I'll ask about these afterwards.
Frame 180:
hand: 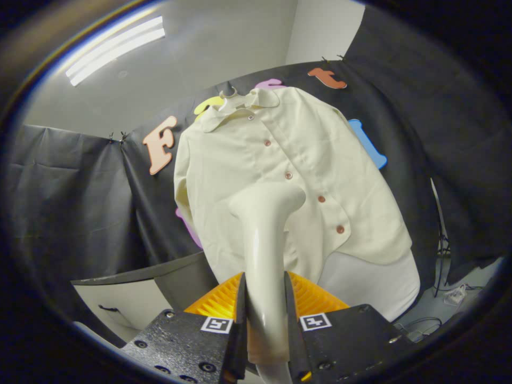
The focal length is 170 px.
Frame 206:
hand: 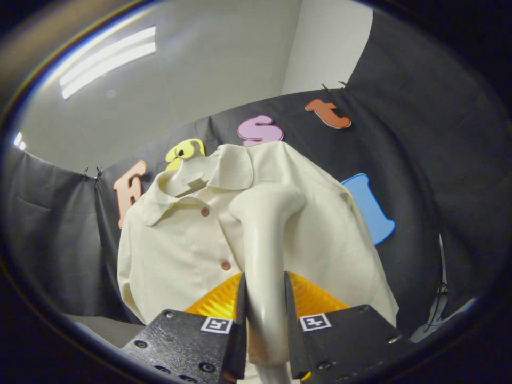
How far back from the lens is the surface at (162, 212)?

26.5 centimetres.

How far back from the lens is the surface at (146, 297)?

19.5 centimetres.

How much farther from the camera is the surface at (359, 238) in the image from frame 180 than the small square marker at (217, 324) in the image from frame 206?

21.2 centimetres.

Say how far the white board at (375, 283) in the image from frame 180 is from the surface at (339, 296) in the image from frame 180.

7.3 centimetres.

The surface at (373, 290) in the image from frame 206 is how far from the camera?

16.2 centimetres.

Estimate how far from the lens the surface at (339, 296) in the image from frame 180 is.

23.0 centimetres.

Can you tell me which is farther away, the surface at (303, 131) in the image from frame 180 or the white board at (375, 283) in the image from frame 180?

The surface at (303, 131) in the image from frame 180.

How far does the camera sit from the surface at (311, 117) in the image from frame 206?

79.3 centimetres.

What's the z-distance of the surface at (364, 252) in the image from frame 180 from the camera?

25.2 centimetres.

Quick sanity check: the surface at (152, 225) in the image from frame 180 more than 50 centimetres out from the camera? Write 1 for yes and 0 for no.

1

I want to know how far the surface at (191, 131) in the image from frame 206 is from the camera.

82.8 centimetres.

